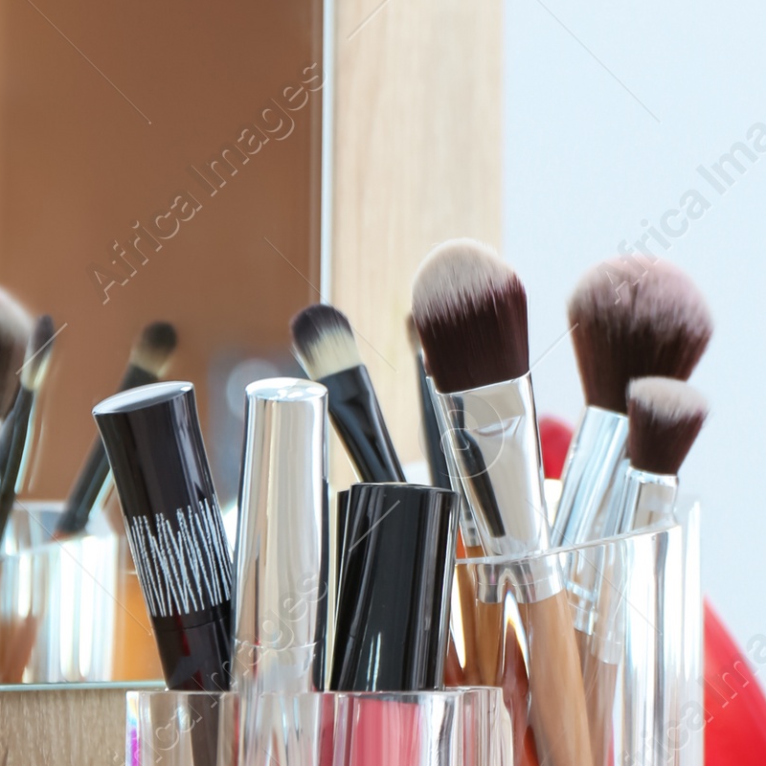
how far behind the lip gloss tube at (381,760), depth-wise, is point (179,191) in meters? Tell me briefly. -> Around 0.196 m deeper.
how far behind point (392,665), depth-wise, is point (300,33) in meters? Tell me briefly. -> Around 0.249 m deeper.
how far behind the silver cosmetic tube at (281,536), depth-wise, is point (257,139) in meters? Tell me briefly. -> Around 0.232 m deeper.
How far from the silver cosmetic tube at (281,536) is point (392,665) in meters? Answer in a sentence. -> I get 0.033 m.
